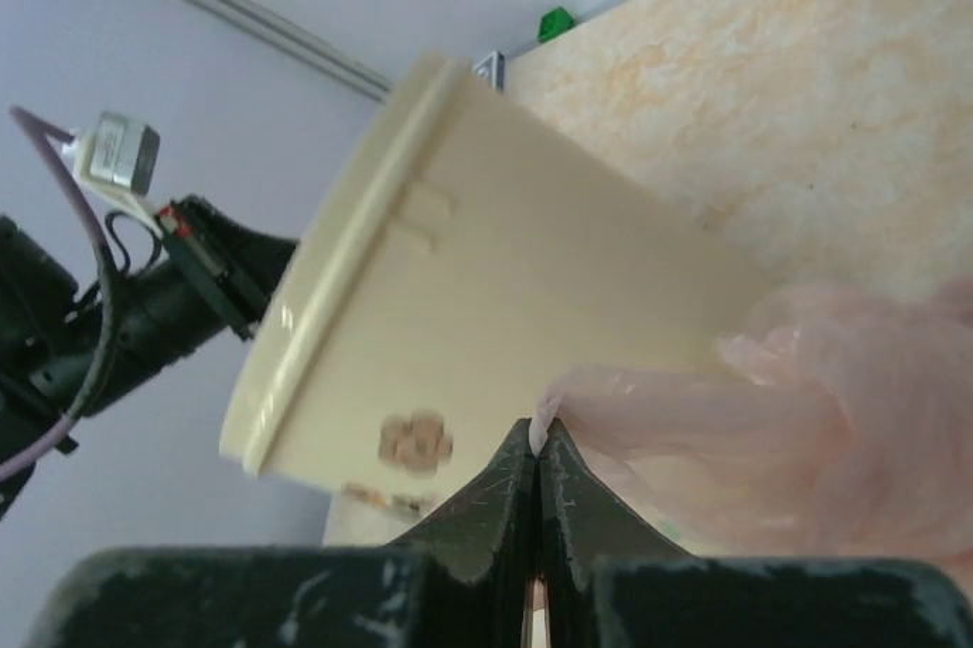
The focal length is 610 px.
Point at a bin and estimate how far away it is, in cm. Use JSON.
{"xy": [495, 268], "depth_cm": 23.4}
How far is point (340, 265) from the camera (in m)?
0.208
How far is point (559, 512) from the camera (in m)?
0.089
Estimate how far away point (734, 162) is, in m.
0.478
